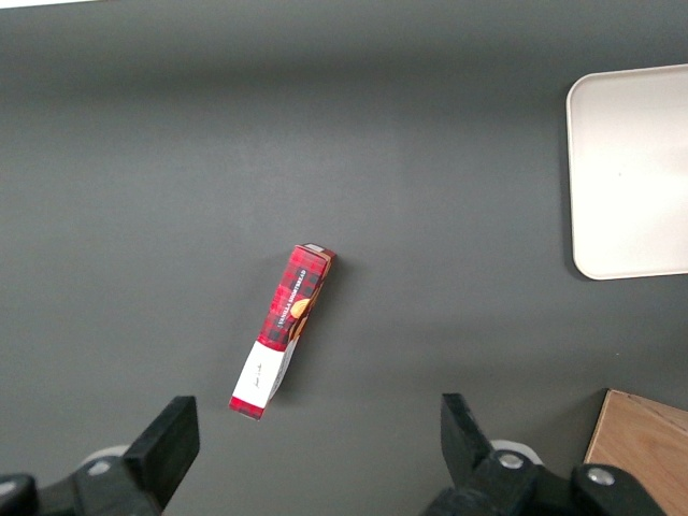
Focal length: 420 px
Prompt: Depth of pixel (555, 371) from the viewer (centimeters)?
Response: about 56.4cm

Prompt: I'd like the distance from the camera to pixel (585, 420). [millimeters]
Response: about 567mm

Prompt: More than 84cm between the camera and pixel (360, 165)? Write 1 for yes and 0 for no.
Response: 0

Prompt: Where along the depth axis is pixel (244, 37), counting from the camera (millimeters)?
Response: about 541mm

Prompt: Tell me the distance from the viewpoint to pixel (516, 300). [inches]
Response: about 22.0in

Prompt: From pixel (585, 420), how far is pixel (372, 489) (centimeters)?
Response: about 31.0cm

